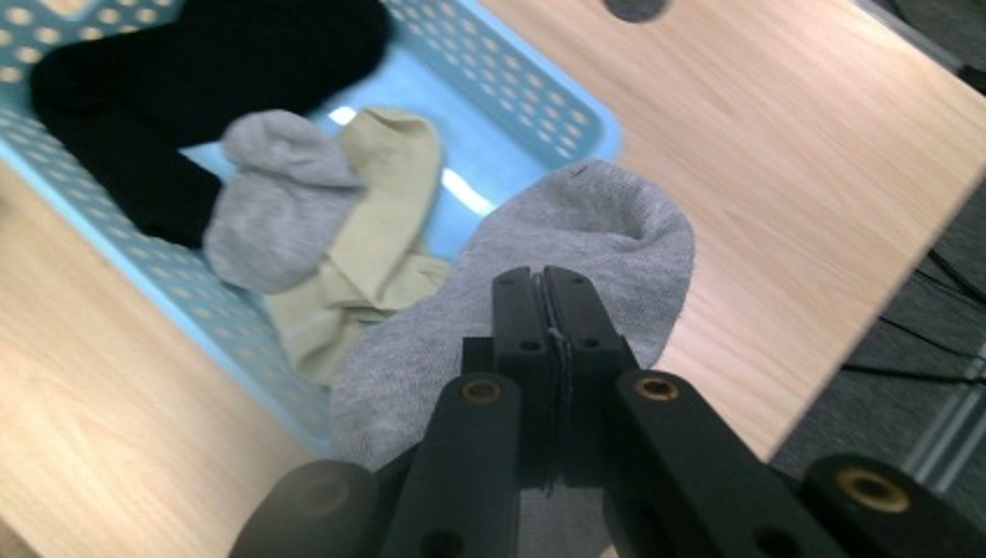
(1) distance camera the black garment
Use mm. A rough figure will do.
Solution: 323
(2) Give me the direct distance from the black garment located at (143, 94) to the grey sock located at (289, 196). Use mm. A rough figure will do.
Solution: 123
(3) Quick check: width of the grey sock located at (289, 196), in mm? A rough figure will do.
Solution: 79
